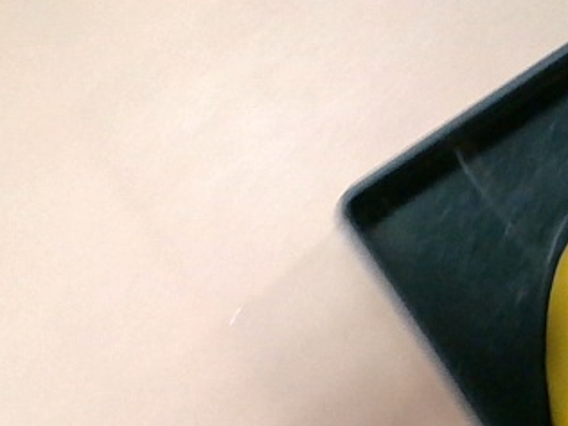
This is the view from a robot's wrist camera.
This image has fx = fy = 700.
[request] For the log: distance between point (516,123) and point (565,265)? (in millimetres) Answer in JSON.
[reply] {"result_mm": 87}
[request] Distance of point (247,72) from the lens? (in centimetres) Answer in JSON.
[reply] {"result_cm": 40.8}
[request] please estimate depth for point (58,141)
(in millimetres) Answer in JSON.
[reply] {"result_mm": 417}
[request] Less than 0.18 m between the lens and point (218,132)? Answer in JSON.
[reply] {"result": false}
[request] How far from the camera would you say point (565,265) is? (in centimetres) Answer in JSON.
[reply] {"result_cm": 38.4}
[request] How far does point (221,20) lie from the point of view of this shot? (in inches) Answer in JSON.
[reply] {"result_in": 16.1}
